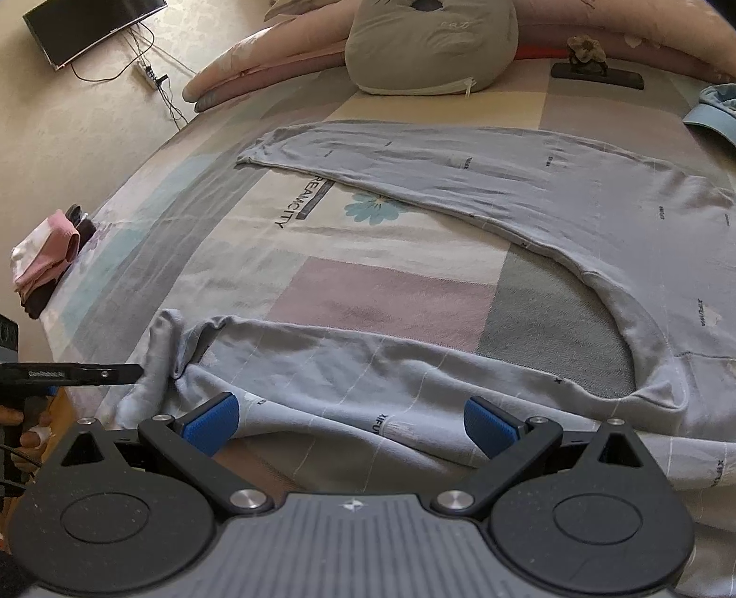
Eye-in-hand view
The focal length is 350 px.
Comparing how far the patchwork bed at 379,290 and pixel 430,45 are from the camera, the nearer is the patchwork bed at 379,290.
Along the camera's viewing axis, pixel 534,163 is 297 mm out.
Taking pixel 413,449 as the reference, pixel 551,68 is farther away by 275 mm.
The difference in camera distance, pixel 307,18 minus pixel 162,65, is -650 mm.
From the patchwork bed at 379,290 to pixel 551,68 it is 527 mm.
